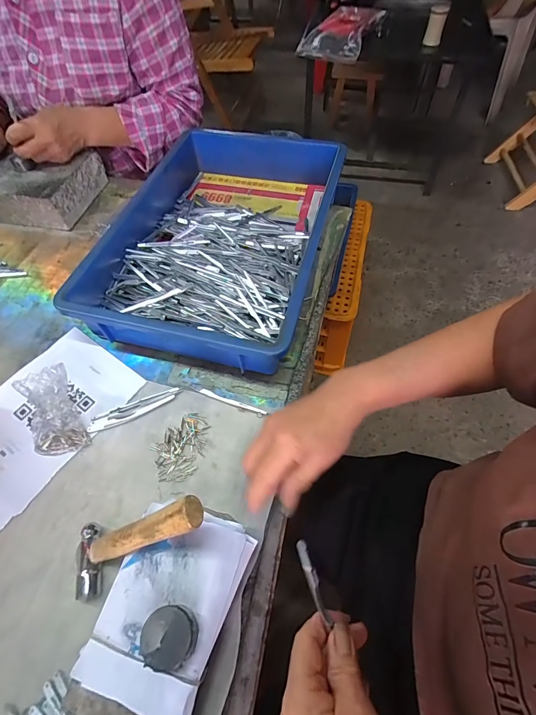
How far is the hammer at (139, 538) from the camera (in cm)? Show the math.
Opposite edges: (75, 596), (203, 507)
Physical size parallel to the image plane ≈ 13.1 cm
Apparent size = √((203 − 75)² + (596 − 507)²) = 156 px
Focal length ≈ 360 px
Distance = focal length × physical size ÷ apparent size = 360 × 13.1 ÷ 156 = 30.2 cm
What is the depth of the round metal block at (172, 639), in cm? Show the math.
Opposite edges: (169, 604), (169, 673)
Physical size parallel to the image plane ≈ 5.2 cm
Apparent size = 673 − 604 = 69 px
Distance = focal length × physical size ÷ apparent size = 360 × 5.2 ÷ 69 = 27.1 cm
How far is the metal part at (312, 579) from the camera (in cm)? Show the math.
Opposite edges: (298, 540), (329, 628)
Physical size parallel to the image plane ≈ 6.9 cm
Apparent size = √((329 − 298)² + (628 − 540)²) = 93 px
Distance = focal length × physical size ÷ apparent size = 360 × 6.9 ÷ 93 = 26.7 cm
